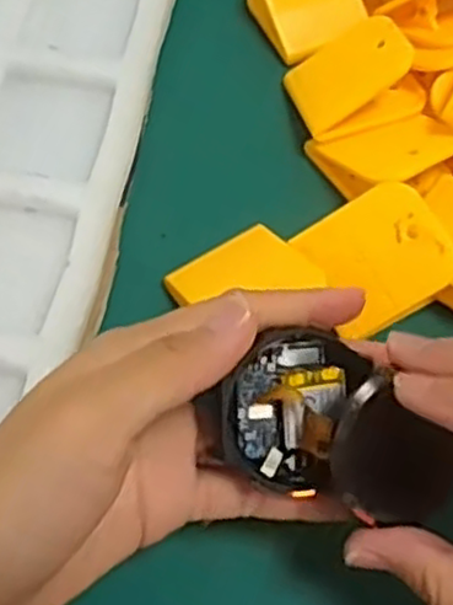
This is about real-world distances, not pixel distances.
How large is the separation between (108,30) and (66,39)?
20mm

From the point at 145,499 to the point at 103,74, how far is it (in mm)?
186

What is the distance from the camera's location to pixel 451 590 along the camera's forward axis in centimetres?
22.8

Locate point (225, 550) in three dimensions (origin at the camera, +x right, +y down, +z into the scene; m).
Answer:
(-0.001, 0.084, 0.288)

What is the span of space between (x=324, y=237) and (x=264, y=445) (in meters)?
0.105

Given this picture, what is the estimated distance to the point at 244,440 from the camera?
0.249m

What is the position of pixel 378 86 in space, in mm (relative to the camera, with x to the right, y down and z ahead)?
(66, -93, 345)

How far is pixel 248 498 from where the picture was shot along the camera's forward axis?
260 millimetres

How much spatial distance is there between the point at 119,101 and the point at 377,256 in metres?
0.127

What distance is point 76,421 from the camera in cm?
20.1

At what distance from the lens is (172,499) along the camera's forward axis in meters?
0.256

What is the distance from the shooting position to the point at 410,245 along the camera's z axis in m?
0.314

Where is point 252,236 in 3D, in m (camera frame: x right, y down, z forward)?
(0.011, -0.027, 0.334)

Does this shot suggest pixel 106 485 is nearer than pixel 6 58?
Yes

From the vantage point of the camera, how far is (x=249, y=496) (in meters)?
0.260

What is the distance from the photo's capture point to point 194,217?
0.351 meters

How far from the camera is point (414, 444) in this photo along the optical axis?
10.17 inches

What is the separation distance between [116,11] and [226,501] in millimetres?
226
